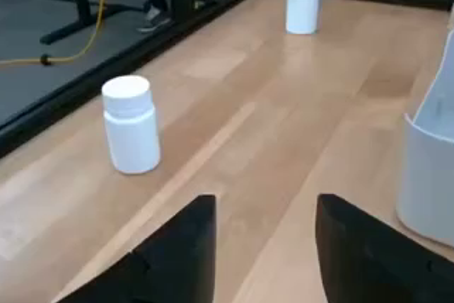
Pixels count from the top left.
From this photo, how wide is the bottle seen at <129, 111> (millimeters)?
38 millimeters, roughly.
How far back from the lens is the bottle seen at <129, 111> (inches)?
Close to 13.5 inches.
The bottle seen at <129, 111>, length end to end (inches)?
Estimated 3.0 inches.
